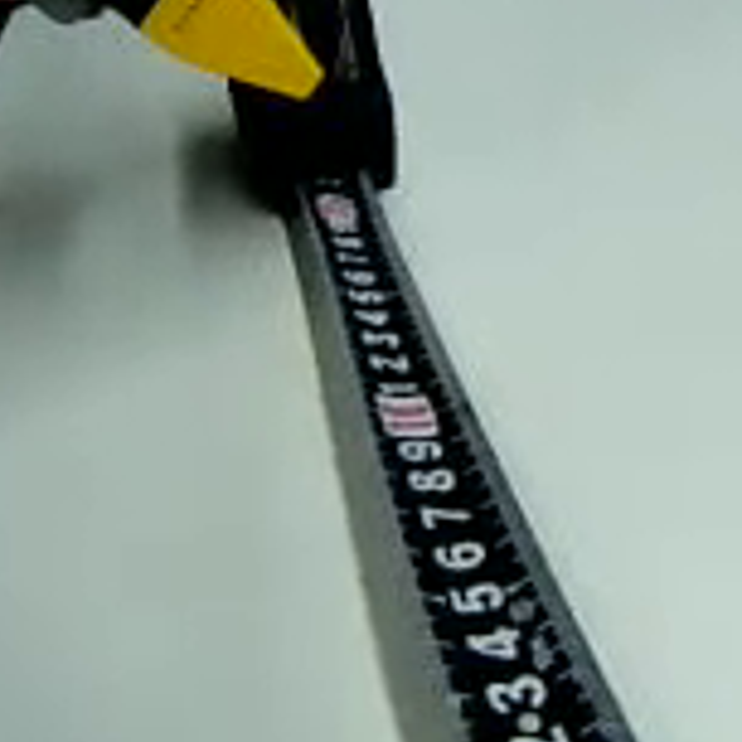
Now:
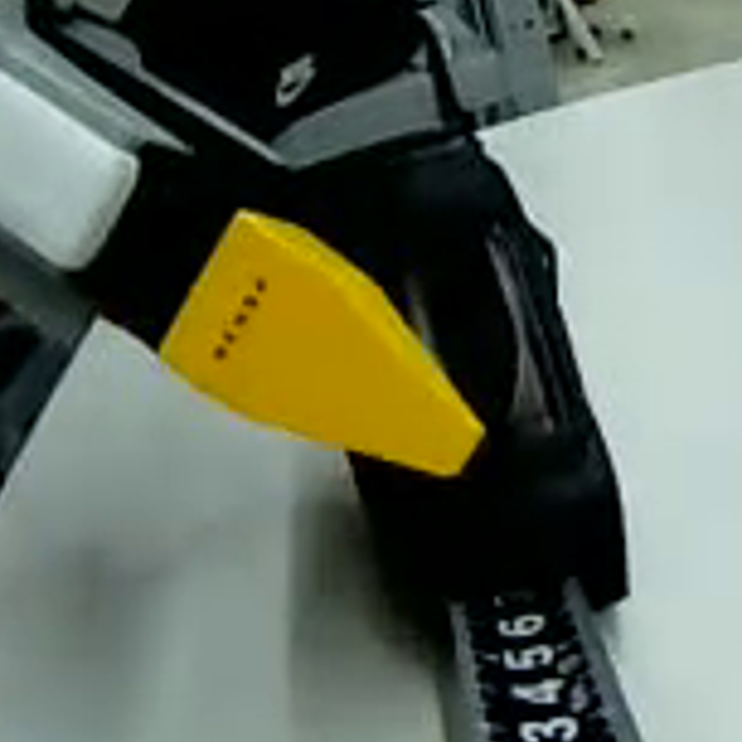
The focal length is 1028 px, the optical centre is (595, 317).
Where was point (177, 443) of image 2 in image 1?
[66, 120]
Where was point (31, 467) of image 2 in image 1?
out of view
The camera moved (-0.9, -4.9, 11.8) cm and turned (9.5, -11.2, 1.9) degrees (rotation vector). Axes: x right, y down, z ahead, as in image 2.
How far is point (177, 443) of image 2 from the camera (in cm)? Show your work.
Match in image 1: (66, 120)
Lens distortion: too large to triangulate
Depth: about 30.1 cm
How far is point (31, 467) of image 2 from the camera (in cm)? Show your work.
Match in image 1: out of view, so can't triangulate
Depth: about 30.8 cm
